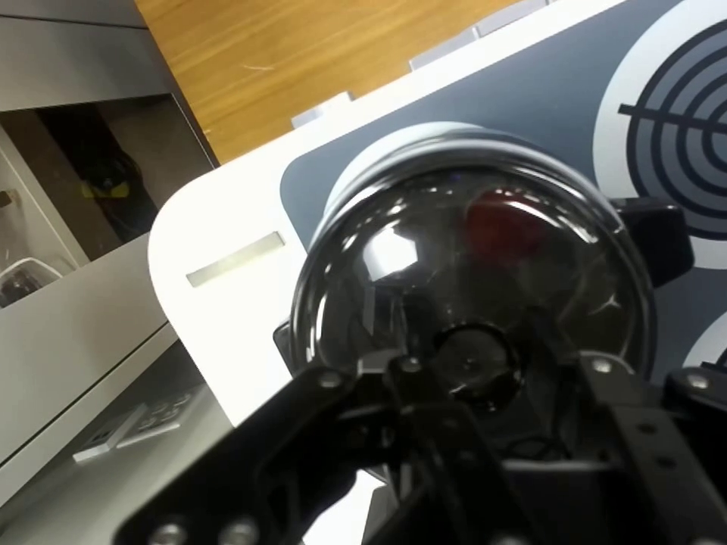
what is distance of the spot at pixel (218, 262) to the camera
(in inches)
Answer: Around 11.4 in.
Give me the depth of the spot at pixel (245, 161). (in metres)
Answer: Around 0.266 m.
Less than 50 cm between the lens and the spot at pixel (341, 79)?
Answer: Nope.
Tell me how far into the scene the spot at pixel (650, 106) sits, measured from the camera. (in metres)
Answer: Around 0.226 m.
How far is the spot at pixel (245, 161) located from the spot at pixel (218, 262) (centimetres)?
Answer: Around 5.7 cm.
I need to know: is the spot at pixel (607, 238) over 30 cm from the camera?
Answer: Nope.
